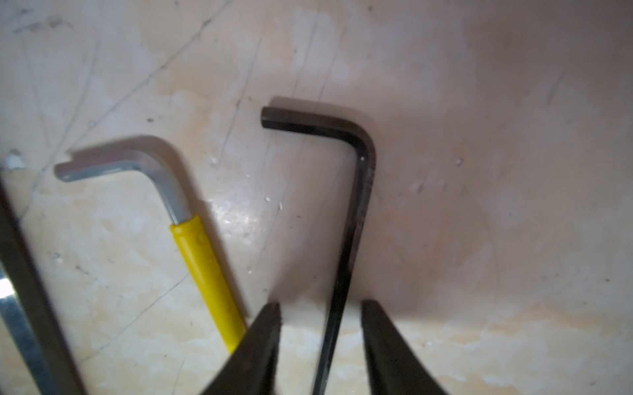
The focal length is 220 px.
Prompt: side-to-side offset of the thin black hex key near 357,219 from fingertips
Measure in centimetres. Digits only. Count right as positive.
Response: +1.4

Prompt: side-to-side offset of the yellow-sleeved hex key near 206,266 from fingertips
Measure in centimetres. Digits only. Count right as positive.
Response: -4.2

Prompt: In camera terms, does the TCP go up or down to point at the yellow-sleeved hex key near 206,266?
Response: up

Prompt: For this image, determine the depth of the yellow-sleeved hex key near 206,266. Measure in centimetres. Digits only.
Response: 8.3

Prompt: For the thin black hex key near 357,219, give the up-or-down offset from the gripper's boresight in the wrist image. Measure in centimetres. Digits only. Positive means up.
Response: +4.5

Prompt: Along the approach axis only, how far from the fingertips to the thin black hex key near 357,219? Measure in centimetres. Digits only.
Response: 0.6

